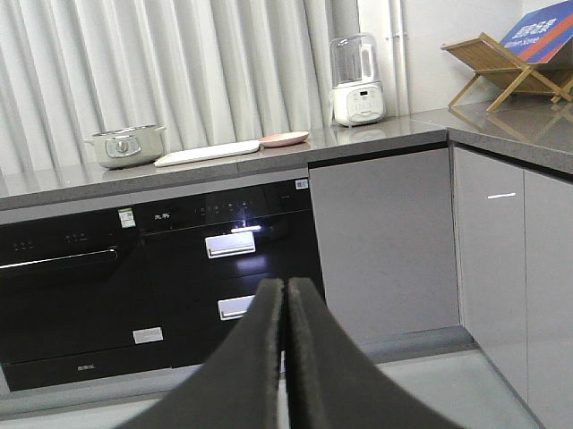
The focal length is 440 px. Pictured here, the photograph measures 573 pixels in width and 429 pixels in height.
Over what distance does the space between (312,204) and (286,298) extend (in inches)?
54.63

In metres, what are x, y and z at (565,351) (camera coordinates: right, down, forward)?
(0.606, 0.328, 0.969)

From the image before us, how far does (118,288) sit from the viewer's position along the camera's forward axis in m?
1.541

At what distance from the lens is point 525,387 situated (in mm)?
1186

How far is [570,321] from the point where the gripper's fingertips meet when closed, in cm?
102.9

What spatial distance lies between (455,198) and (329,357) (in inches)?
59.27

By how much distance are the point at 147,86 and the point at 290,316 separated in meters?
2.084

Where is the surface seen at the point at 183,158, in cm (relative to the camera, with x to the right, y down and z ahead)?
(-37.3, -15.4, 161.0)

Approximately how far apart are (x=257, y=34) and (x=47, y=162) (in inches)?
44.64

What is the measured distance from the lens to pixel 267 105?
2.039 metres

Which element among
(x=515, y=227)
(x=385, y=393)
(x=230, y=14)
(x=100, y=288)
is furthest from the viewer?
(x=230, y=14)

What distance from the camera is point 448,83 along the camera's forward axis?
2.013 metres

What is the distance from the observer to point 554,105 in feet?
4.904

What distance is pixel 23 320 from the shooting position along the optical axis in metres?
1.553

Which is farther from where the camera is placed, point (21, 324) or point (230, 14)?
point (230, 14)

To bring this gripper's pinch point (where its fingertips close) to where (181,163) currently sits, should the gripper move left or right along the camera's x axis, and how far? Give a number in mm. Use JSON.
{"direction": "left", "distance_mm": 370}

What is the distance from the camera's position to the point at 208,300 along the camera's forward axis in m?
1.571

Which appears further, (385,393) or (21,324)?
(21,324)

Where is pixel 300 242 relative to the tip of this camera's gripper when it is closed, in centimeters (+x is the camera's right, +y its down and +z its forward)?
(4.9, 11.4, 140.5)

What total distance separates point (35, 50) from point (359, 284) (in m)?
1.686

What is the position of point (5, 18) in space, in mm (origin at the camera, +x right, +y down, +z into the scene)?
(-1197, -784, 1903)

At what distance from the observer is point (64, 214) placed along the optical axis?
1468mm

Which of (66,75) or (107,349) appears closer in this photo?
(107,349)

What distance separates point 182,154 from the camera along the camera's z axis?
177.2cm

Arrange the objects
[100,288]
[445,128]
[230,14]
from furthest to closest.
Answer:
[230,14]
[100,288]
[445,128]

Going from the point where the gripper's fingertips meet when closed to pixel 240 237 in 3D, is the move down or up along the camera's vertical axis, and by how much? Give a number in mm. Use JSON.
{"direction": "down", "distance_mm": 95}

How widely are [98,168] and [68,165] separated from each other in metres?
0.394
